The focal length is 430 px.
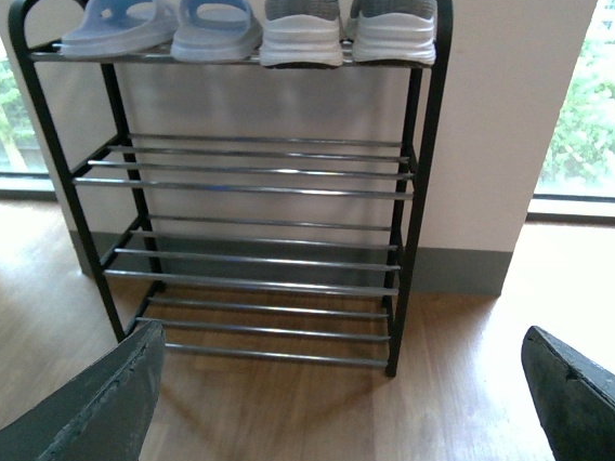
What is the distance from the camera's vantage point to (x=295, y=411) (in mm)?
672

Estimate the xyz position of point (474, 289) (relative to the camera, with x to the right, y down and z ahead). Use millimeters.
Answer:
(349, 123, 894)

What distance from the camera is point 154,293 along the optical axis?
89.2 centimetres

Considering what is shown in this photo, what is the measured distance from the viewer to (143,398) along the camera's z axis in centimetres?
8.7

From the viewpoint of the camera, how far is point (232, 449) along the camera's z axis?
619 millimetres

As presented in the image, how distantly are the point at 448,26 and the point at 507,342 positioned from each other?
57.9cm

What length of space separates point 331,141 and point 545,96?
0.339m

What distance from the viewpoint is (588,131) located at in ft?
3.554

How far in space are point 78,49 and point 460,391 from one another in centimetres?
72.9

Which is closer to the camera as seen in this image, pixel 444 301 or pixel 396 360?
pixel 396 360

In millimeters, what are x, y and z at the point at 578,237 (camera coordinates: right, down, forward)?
(681, 18, 1071)

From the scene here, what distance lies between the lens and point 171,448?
24.40 inches

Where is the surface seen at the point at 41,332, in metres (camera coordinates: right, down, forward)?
(-0.512, 0.197, 0.820)

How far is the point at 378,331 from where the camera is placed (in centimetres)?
80.7

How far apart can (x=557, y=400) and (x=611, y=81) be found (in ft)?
3.995

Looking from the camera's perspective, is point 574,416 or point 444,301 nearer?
point 574,416

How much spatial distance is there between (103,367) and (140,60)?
0.501 m

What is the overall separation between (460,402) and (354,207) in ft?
1.267

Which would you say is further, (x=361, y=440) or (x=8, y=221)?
(x=8, y=221)

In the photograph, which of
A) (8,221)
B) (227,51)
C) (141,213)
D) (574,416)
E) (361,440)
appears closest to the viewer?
(574,416)

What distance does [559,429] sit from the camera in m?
0.084

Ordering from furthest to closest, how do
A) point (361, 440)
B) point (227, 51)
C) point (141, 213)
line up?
point (141, 213) > point (361, 440) > point (227, 51)

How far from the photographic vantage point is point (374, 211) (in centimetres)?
83.6
